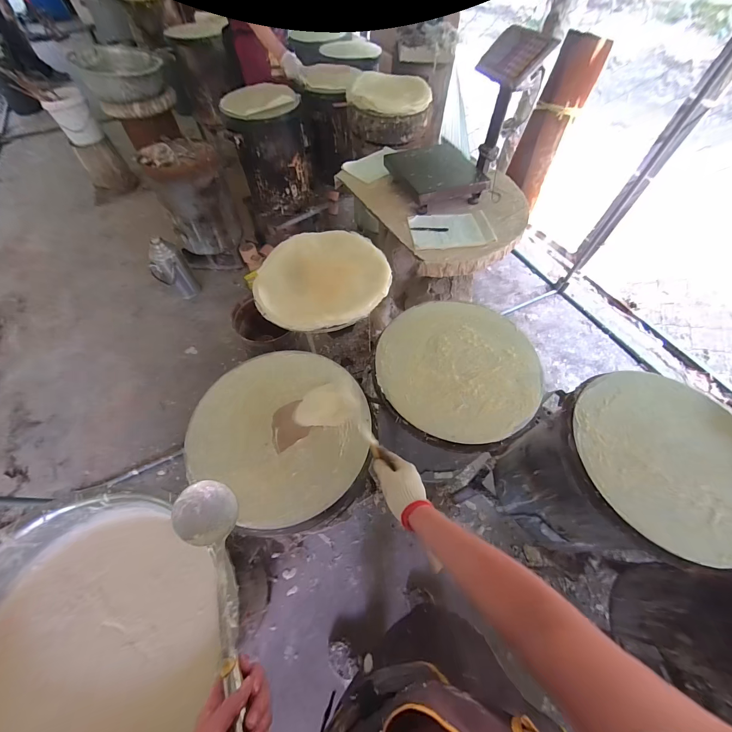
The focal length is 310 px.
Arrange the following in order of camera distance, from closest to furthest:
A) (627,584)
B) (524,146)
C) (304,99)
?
(627,584), (304,99), (524,146)

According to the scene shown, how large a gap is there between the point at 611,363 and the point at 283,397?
1.89 meters

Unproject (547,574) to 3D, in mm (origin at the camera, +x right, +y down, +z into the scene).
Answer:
(715, 825, 1227)

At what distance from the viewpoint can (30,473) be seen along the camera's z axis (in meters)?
1.42

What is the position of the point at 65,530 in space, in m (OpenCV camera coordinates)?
(-0.660, 0.362, 0.682)

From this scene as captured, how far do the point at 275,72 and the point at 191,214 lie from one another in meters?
1.16

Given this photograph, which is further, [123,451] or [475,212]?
[123,451]

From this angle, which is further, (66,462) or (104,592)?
(66,462)

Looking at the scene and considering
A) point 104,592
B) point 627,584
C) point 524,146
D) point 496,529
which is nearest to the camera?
point 104,592

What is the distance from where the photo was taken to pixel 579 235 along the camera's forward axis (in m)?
2.23

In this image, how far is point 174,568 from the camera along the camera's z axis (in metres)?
0.69

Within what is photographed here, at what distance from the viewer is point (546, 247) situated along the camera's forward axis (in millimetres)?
2390

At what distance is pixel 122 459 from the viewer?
1.45m

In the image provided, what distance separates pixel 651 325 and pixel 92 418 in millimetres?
3328

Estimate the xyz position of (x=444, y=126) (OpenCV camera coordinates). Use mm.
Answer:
(586, -1796, 2331)

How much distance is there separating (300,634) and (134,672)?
0.71 m

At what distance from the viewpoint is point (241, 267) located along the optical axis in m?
2.14

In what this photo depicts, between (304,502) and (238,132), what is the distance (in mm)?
1921

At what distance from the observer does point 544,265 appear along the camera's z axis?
226.4 cm

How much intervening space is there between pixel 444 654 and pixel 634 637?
30.22 inches

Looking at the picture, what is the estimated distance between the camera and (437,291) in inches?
56.29

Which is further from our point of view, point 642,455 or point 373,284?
point 373,284

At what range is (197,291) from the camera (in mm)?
1987
